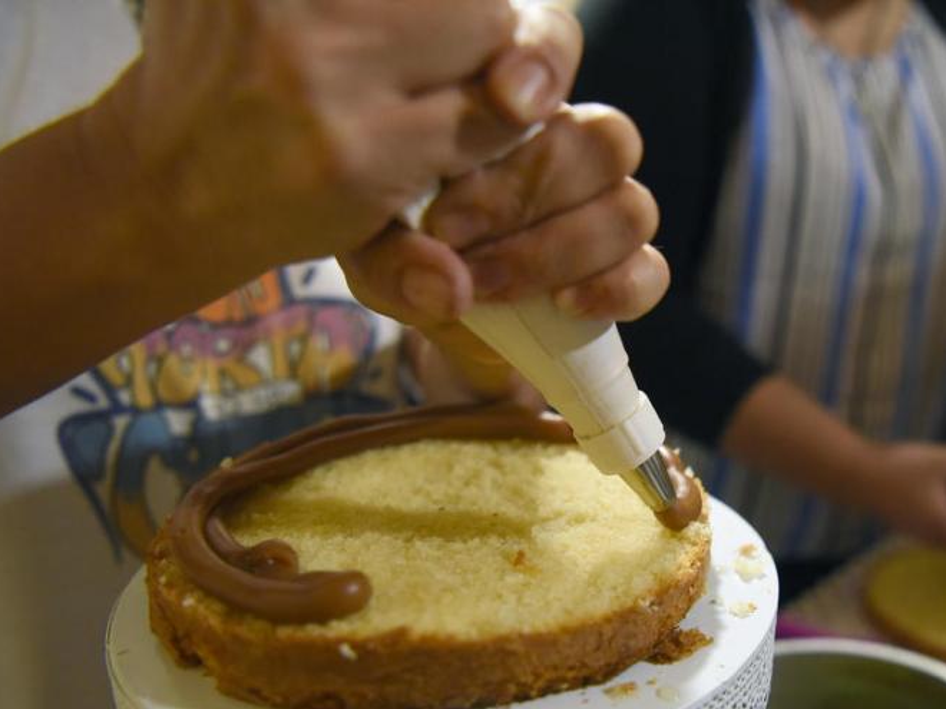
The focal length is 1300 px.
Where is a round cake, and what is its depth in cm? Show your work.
Pixel: (423, 566)
Endpoints: (148, 579), (707, 553)
Apparent size = √((707 − 148)² + (579 − 553)²) = 560 px
Actual size ≈ 20.0 cm
Distance from the camera = focal length × actual size ÷ apparent size = 1300 × 20.0 ÷ 560 = 46.4 cm
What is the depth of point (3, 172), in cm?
39.8
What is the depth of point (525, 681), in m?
0.437
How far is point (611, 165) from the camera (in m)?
0.435
